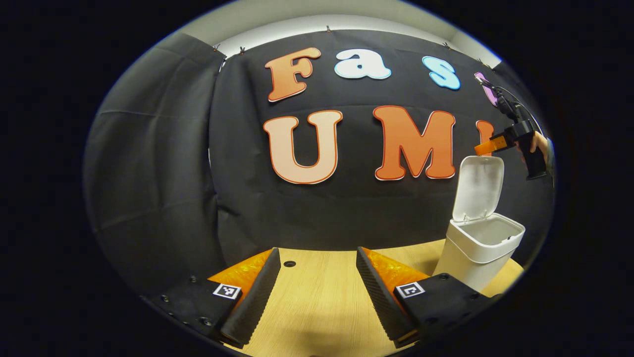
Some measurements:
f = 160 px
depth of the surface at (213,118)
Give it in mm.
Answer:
I'd estimate 572 millimetres.
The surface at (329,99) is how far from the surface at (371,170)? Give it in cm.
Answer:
My estimate is 33.9 centimetres.
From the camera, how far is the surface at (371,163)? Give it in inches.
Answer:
Estimated at 21.2 inches.
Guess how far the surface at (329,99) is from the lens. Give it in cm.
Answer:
About 51.4 centimetres.
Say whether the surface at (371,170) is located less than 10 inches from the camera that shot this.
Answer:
no
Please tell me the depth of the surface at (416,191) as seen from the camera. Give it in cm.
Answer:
Close to 53.5 centimetres.
